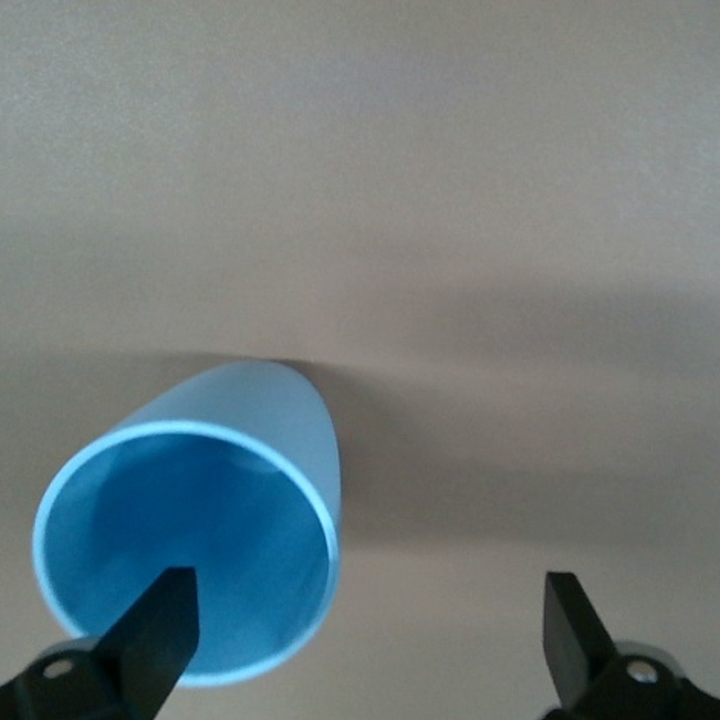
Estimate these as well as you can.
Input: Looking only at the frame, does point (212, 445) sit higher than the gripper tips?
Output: Yes
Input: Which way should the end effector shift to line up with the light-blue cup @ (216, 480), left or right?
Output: Left
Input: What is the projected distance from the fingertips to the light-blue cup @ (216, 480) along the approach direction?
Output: 8.2 cm
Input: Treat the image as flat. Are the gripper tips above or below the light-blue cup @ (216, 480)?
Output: Below
